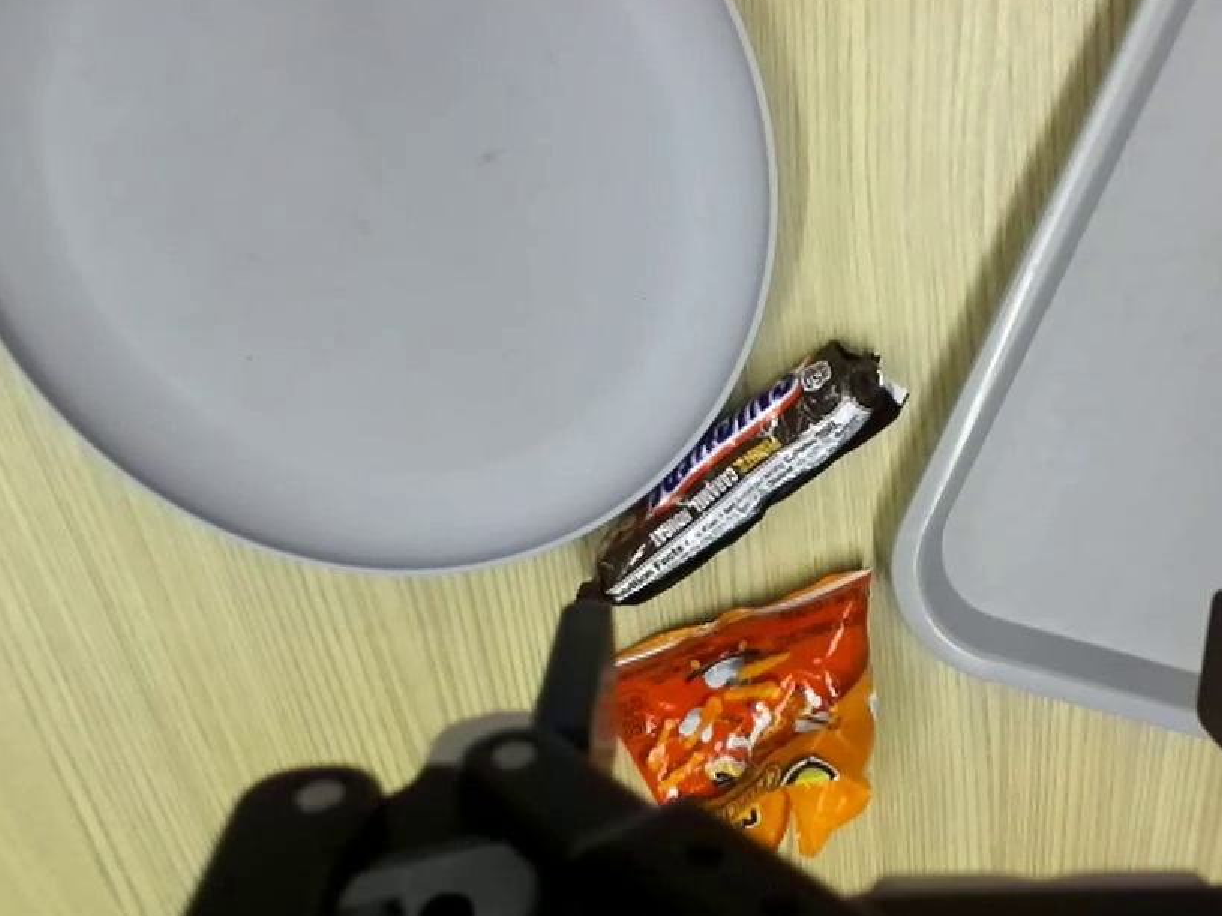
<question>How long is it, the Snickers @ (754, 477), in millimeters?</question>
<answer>125 millimeters</answer>
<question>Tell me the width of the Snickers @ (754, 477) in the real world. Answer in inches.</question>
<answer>1.4 inches</answer>
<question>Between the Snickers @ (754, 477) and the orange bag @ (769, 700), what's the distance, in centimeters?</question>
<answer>8.5 centimeters</answer>
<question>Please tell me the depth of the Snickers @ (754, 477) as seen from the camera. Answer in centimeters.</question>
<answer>37.9 centimeters</answer>
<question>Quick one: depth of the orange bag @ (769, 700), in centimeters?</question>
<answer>40.2 centimeters</answer>
